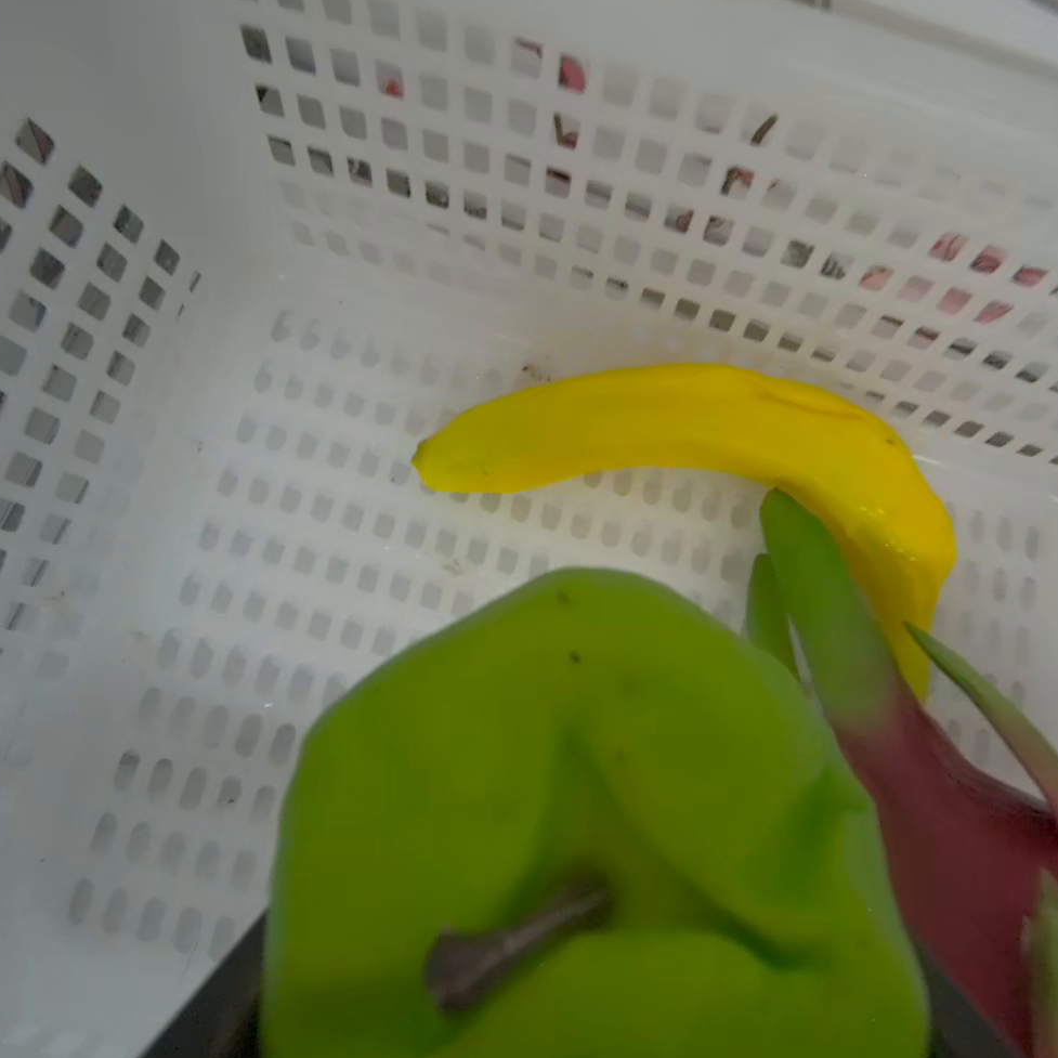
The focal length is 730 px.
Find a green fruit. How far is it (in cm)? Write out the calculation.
Pixel: (596, 882)
Endpoints: (276, 868), (886, 868)
Span in the image = 886 - 276 = 610 px
Actual span: about 5.6 cm
Distance = focal length * actual span / span in the image = 730 * 5.6 / 610 = 6.7 cm
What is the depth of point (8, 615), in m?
0.174
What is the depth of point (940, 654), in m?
0.174
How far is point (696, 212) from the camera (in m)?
0.174
